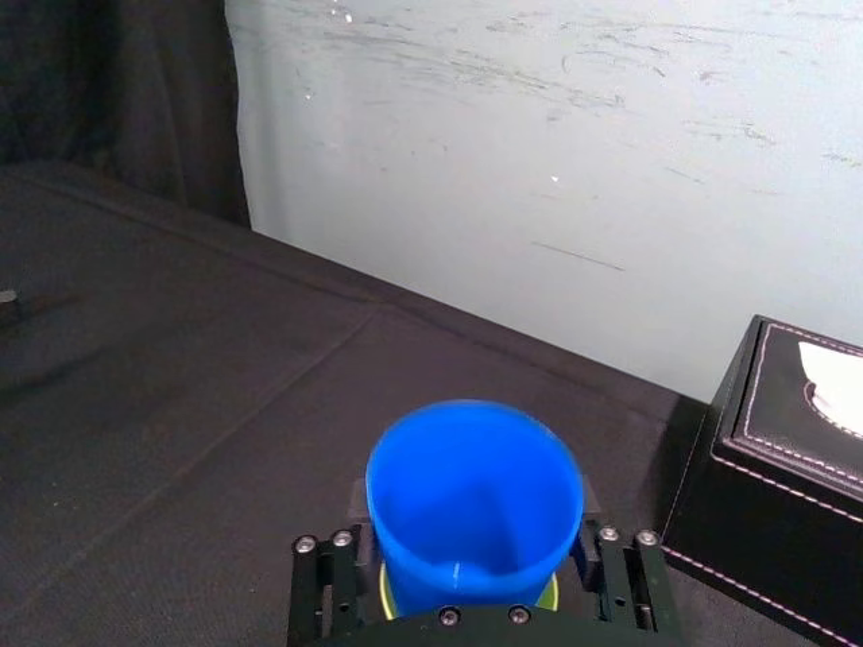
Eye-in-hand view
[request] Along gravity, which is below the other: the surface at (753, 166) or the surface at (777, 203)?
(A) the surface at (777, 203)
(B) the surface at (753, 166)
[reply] A
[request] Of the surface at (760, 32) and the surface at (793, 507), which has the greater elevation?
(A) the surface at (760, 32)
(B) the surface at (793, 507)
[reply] A
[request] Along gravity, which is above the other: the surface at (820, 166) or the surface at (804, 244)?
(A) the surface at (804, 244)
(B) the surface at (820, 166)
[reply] B
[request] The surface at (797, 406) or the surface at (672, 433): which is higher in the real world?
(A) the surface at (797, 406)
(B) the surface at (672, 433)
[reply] A
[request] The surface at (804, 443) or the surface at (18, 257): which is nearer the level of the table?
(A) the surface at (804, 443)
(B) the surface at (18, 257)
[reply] B
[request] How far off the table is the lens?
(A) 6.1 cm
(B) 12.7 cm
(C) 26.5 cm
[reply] C
